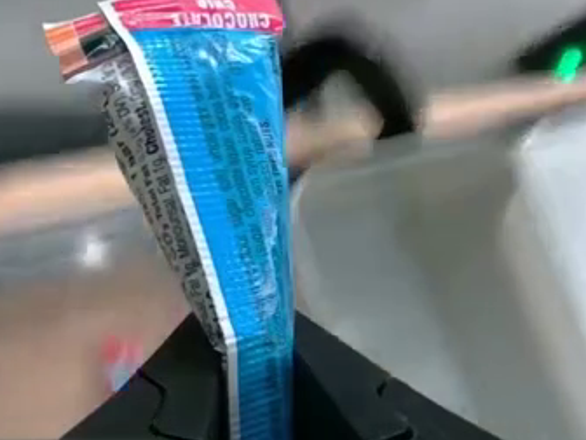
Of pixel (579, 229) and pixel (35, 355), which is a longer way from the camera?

Pixel (579, 229) is the farther one.

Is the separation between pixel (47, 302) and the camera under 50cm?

Yes.

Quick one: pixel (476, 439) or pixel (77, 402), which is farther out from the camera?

Pixel (77, 402), it's more distant.

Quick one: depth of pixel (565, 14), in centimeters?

I'd estimate 208.6cm.

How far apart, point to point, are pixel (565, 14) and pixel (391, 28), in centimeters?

Approximately 79.8cm.

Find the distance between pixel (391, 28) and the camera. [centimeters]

164.1cm from the camera.

